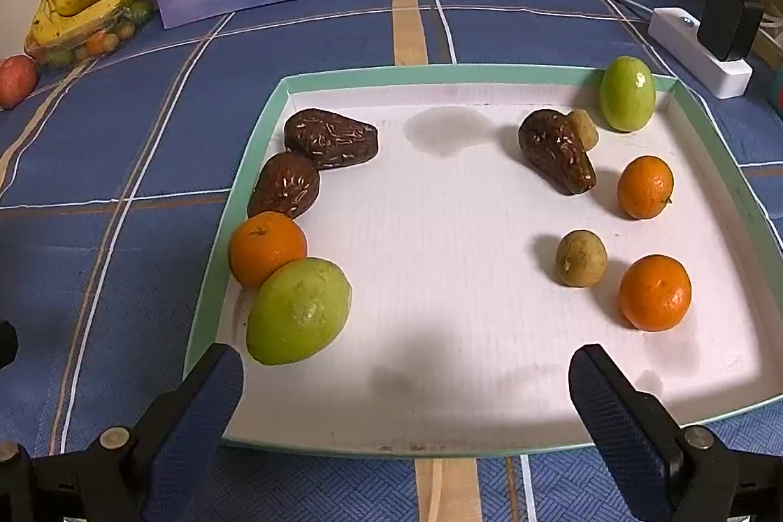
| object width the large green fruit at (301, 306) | 38 mm |
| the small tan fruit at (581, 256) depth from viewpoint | 182 mm |
